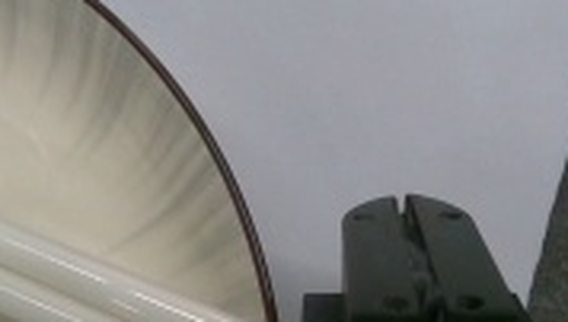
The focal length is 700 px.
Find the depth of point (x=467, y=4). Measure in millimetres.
158 mm or so.
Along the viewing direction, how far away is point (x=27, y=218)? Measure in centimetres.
It's roughly 13.9 cm from the lens.
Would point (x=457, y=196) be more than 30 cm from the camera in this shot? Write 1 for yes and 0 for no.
0
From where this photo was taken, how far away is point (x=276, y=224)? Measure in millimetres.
I'd say 145 mm.
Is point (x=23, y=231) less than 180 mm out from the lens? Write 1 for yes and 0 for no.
1
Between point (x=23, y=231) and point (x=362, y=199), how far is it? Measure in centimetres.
Looks like 6.6 cm.
